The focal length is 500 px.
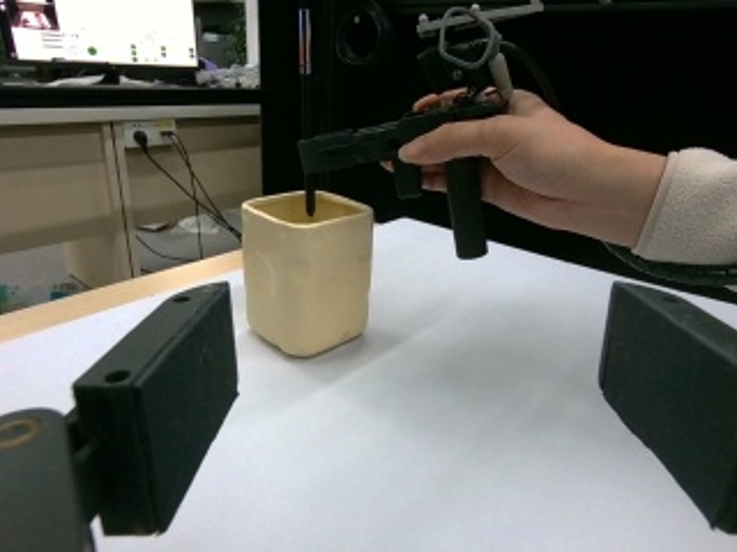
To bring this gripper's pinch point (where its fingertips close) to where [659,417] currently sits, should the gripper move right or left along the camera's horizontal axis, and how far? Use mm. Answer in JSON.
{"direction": "right", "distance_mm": 39}

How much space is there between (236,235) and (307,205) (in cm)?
152.7

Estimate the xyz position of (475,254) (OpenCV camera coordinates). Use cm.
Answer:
(8.0, -1.6, 37.3)

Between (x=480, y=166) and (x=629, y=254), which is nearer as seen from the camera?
(x=629, y=254)

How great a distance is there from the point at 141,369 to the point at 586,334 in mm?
440

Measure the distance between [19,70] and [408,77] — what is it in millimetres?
1277

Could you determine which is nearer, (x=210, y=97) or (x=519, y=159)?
(x=519, y=159)

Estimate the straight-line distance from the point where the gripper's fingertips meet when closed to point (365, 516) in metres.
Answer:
0.182

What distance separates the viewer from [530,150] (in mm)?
290

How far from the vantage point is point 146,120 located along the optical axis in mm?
1557

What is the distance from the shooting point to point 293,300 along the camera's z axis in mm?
358

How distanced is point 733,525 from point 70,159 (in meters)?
1.685

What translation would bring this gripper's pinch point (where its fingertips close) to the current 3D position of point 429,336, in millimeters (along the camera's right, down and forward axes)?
(40, 45, 314)

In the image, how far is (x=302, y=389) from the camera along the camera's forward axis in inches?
13.78

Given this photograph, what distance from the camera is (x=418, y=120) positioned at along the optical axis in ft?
1.064

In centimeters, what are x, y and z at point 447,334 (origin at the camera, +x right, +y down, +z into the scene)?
(6.9, 5.1, 43.2)

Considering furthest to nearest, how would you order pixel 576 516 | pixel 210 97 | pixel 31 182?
pixel 31 182, pixel 210 97, pixel 576 516

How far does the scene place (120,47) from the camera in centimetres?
173.0

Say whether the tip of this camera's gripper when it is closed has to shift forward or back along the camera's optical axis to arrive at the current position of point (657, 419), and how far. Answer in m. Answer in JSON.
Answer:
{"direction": "back", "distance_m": 0.026}

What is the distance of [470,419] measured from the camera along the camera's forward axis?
0.328m

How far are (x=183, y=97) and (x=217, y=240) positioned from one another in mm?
707

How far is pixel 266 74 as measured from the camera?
140.3cm

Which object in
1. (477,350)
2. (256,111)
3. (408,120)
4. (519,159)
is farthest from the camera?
(256,111)

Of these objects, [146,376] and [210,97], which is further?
[210,97]

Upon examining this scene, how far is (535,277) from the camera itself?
562 mm

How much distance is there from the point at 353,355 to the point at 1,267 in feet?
6.537

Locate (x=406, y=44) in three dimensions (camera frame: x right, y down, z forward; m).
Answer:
(0.099, -0.599, 1.288)
